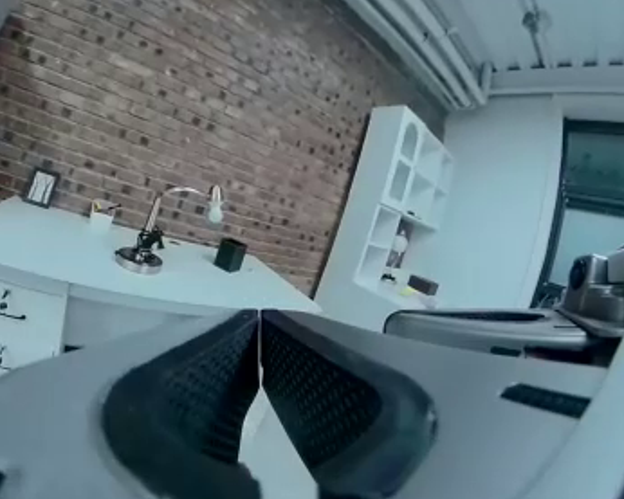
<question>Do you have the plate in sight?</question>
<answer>no</answer>
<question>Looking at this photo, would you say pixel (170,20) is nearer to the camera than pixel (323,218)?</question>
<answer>yes</answer>
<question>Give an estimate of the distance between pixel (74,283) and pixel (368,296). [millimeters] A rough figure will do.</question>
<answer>1444 millimeters</answer>
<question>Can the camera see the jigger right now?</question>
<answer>no</answer>
